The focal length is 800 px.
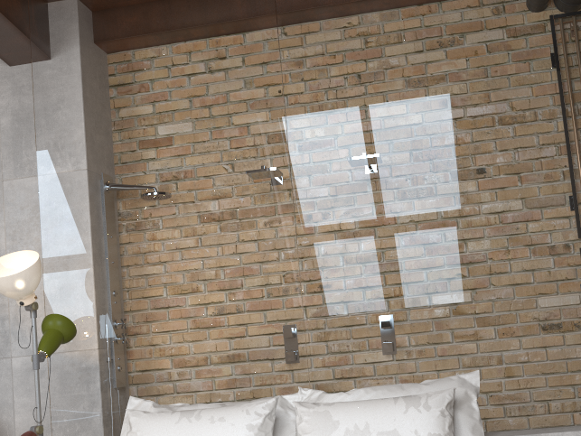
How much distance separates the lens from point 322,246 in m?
4.10

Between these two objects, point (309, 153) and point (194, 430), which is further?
point (309, 153)

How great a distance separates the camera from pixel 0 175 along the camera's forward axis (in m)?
5.24

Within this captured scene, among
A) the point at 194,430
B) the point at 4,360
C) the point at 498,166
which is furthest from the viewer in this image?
the point at 4,360

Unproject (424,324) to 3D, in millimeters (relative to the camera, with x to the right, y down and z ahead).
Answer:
(665, 530, 3936)

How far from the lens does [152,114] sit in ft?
14.4

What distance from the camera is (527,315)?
384 cm

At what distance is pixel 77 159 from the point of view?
4.45 metres

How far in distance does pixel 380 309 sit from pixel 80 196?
1.74 metres

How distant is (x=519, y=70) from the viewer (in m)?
4.03

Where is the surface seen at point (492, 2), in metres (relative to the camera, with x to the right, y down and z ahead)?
(1.03, -1.10, 4.11)

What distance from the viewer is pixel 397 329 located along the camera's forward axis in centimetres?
396

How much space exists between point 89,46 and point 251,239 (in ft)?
4.71

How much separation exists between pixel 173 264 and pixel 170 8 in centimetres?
140

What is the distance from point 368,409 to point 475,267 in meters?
0.97

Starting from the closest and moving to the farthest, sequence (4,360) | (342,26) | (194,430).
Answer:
(194,430) < (342,26) < (4,360)

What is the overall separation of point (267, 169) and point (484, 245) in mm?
1187

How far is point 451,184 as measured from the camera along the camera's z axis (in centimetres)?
401

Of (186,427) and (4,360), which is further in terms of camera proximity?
(4,360)

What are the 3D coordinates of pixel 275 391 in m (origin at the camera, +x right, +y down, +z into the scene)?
(-0.08, 0.88, 4.04)

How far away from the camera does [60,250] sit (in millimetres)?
4393

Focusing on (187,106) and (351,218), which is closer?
(351,218)

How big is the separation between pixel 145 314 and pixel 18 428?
141 centimetres
